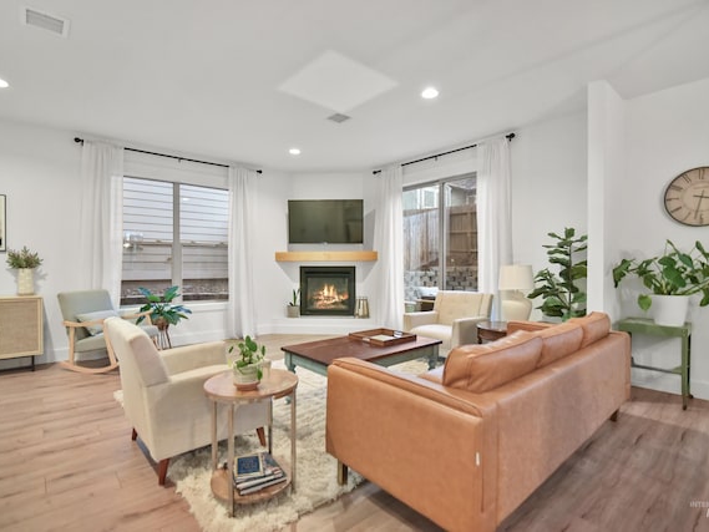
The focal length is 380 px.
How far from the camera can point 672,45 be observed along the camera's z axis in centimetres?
277

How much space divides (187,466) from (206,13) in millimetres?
2760

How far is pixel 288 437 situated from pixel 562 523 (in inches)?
63.5

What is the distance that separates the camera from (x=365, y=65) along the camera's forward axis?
3.04 m

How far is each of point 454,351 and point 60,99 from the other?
170 inches

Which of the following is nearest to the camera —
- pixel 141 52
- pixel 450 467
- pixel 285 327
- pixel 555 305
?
pixel 450 467

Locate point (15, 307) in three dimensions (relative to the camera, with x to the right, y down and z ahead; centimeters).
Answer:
(-353, 43, 397)

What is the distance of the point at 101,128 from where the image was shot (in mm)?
4468

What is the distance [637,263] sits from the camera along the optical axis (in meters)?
3.65

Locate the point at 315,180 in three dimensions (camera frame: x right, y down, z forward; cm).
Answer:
(-66, -149, 661)

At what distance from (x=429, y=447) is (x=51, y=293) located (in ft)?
16.2

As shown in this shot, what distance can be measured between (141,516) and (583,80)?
434 cm

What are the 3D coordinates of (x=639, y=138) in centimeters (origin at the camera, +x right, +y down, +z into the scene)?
(270, -120, 363)

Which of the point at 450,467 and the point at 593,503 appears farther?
the point at 593,503

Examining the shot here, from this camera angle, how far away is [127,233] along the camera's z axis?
5.24m

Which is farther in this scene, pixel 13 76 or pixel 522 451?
pixel 13 76

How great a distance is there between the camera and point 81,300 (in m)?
4.23

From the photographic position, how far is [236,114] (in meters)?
4.07

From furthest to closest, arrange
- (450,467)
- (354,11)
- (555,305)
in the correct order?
(555,305), (354,11), (450,467)

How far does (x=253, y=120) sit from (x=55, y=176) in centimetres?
252

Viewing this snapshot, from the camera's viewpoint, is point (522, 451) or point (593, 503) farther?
point (593, 503)

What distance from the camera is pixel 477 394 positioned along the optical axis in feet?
4.85

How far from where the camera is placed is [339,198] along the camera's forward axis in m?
6.53
